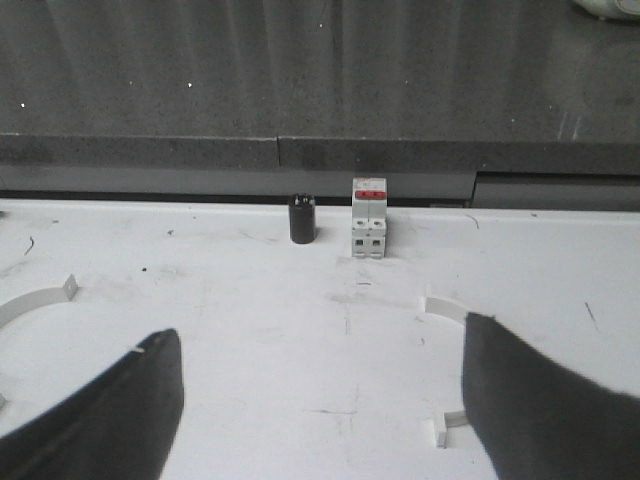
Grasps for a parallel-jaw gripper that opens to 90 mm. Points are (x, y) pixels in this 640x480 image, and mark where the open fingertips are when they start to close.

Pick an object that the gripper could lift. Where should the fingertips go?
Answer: [[342, 213], [395, 213]]

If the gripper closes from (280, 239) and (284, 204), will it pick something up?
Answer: No

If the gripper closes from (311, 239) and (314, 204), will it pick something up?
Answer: Yes

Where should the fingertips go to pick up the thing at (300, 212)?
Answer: [[279, 223], [324, 220]]

